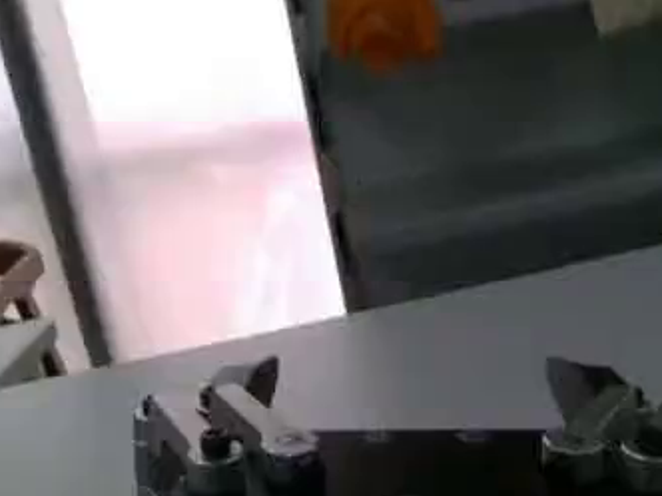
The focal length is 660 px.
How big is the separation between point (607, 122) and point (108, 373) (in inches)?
51.16

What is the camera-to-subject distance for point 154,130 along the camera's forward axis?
1.701m

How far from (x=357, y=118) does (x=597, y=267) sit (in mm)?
949

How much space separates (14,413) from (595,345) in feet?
1.543

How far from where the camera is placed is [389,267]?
1.543m

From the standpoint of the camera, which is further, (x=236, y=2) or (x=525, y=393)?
(x=236, y=2)

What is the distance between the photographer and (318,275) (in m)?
1.786

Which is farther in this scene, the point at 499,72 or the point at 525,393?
the point at 499,72

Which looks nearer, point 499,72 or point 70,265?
point 499,72

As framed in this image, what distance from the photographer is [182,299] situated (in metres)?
1.816

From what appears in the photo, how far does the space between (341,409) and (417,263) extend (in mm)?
1103

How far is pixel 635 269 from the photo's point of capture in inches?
22.92

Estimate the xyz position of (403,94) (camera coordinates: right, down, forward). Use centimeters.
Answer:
(16.7, -34.9, 147.1)

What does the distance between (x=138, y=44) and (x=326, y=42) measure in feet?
2.267

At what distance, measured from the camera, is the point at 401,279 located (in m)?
1.553

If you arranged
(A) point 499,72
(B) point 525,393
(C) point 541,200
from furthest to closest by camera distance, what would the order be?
1. (A) point 499,72
2. (C) point 541,200
3. (B) point 525,393

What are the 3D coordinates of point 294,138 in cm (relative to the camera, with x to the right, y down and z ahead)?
(-9.2, -28.3, 169.0)

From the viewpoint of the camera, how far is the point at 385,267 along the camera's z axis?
1.543m

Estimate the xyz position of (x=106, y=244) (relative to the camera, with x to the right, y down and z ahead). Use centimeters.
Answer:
(-59.0, -1.3, 178.2)

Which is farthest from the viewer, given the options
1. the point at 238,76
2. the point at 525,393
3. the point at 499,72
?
the point at 238,76

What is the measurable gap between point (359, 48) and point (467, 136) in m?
0.507

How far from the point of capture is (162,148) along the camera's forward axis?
1.713 metres

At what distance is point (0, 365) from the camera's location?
2.292 feet
